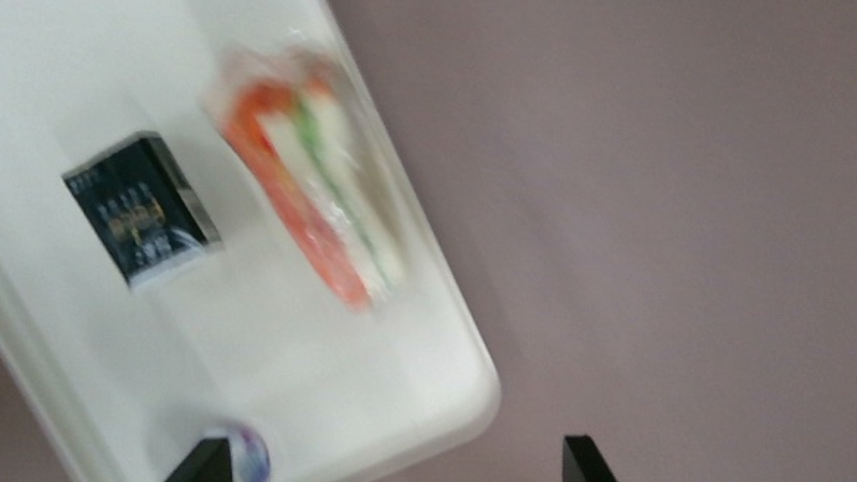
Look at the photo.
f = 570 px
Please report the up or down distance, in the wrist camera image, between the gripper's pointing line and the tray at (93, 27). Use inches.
6.2 inches up
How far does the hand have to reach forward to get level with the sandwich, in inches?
~4.9 inches
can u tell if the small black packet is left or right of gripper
Left
